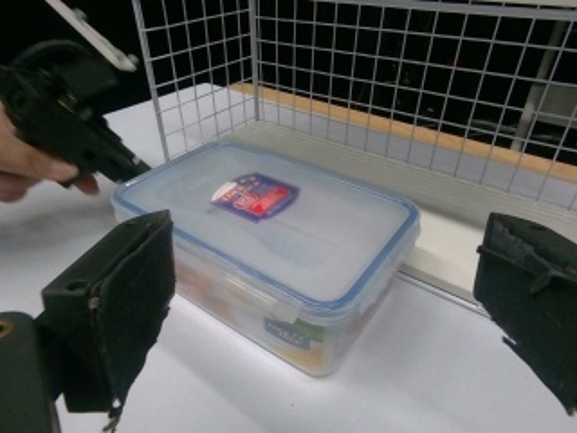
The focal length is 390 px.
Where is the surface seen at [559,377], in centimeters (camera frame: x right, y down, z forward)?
(4.9, 2.9, 7.0)

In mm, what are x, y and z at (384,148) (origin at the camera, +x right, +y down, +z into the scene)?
(115, -81, 469)

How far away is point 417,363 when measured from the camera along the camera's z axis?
0.796 ft

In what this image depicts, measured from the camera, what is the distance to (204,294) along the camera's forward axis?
254 millimetres

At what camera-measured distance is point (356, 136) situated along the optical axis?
50.4cm

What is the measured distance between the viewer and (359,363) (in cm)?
24.2

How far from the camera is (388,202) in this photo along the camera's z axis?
0.868 ft

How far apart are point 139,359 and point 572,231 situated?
37.2cm

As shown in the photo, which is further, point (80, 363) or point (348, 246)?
point (348, 246)

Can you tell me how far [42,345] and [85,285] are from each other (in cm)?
1.1

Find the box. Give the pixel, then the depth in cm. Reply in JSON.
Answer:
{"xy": [269, 251], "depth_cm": 22.3}

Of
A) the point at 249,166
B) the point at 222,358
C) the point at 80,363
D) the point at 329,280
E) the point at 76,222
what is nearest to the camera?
the point at 80,363

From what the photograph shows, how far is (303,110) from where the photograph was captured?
0.583 metres

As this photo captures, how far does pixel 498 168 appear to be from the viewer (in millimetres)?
436

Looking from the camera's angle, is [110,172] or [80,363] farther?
[110,172]

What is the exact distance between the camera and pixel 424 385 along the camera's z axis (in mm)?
231

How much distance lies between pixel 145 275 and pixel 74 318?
1.7cm

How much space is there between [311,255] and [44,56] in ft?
0.752
